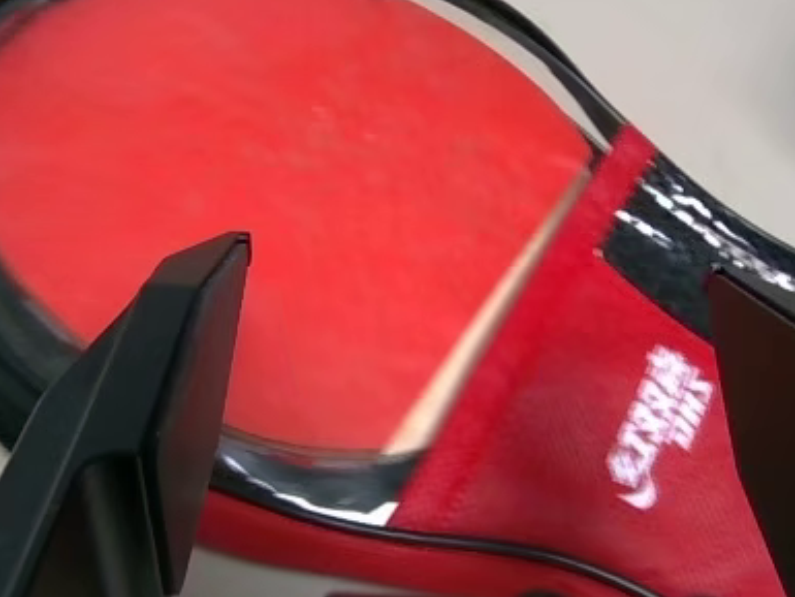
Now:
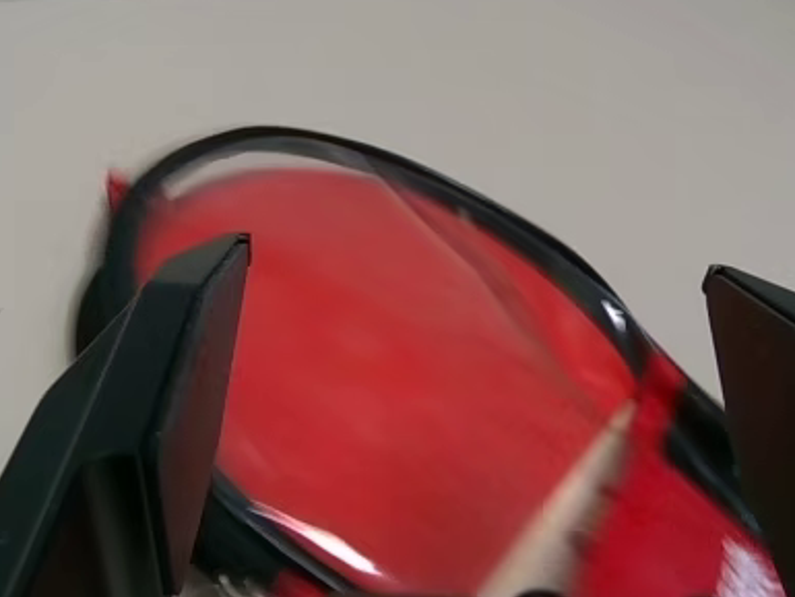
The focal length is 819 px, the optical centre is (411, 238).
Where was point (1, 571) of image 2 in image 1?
on the gripper
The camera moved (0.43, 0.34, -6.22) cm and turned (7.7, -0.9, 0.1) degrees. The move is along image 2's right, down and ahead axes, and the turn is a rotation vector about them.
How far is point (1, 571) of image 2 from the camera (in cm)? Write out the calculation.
Match in image 1: it moves with the camera, so can't triangulate
Estimated depth ≈ 6.5 cm
